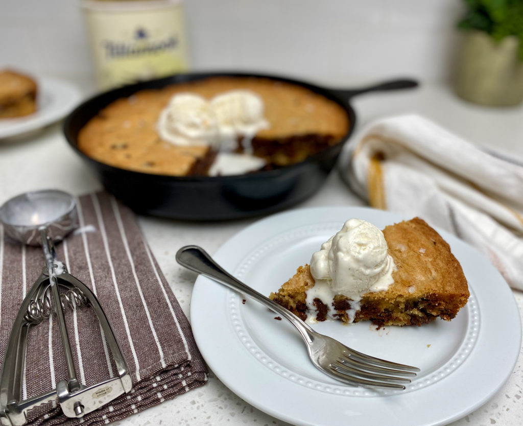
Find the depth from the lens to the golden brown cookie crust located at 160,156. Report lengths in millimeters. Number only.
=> 606
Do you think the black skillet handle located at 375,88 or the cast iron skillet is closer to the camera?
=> cast iron skillet
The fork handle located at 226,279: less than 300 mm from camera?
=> Nope.
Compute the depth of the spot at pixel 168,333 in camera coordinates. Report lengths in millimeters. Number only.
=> 454
